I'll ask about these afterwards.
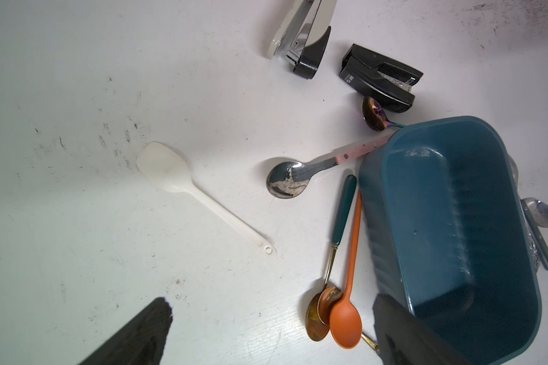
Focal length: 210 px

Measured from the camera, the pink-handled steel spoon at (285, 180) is 0.234 metres away.
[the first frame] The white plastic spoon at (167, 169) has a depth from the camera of 0.237 metres.
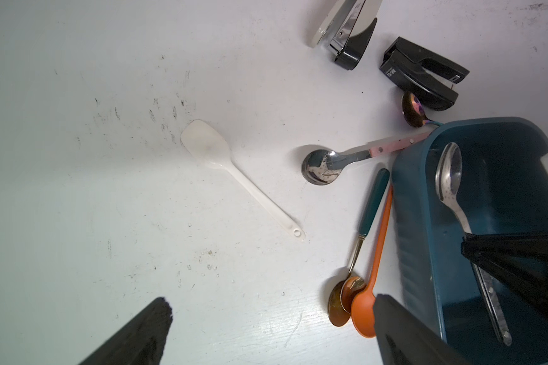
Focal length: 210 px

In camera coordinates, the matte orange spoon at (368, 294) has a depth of 0.257 metres.
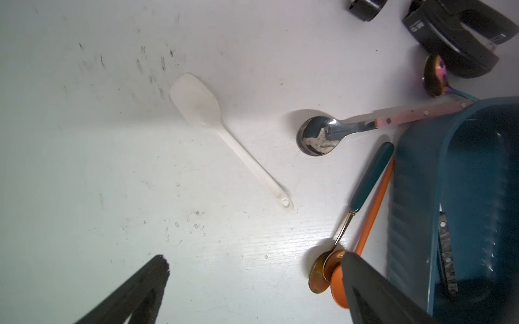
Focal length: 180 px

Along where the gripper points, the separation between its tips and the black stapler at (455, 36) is 0.151 metres.
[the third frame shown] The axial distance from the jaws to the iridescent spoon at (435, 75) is 0.151 metres.
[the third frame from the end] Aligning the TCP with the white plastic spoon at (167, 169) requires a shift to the left.
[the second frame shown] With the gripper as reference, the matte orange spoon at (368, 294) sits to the right.
